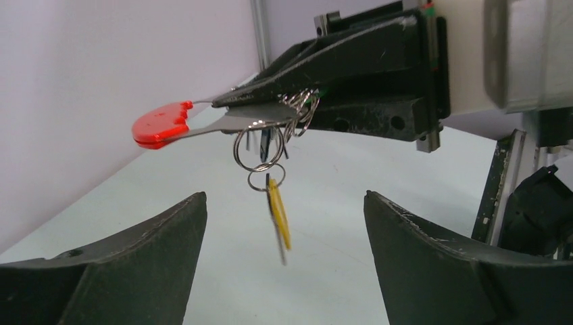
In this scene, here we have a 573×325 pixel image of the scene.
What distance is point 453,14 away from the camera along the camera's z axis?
128 millimetres

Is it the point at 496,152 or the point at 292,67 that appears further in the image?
the point at 496,152

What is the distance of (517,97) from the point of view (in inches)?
4.03

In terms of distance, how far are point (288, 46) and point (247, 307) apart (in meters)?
0.75

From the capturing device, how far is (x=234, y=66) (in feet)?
2.85

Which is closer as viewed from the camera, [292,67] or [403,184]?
[292,67]

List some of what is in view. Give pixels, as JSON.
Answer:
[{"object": "yellow-headed key", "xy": [278, 213]}]

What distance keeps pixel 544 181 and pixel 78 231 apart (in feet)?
2.55

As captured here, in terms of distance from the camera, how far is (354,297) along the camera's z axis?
437 mm

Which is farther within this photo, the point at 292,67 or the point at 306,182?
the point at 306,182

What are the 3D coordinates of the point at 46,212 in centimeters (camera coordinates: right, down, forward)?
(-48.4, 9.9, 57.6)

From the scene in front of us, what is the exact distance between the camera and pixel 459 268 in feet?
0.22

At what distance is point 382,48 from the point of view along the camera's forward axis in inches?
5.32

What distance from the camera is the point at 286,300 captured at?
0.44m

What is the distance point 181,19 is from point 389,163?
576 millimetres

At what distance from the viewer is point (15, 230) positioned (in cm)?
54.2

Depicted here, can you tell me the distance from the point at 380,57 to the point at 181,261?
0.13 metres

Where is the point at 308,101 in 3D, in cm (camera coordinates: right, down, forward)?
(1.1, -3.6, 16.9)
